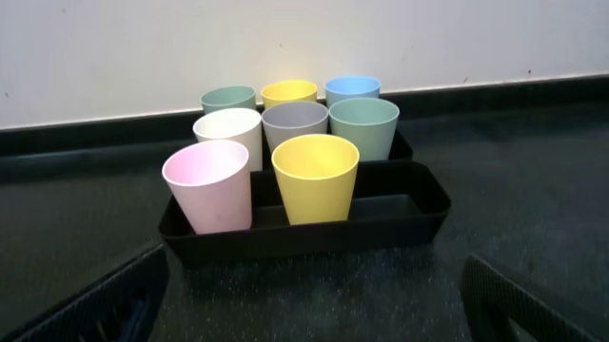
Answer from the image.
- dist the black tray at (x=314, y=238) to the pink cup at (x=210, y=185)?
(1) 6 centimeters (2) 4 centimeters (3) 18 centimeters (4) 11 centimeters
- 4
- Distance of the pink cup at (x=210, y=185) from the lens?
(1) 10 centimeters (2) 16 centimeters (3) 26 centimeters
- 3
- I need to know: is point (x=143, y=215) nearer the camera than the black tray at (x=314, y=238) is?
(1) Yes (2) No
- 2
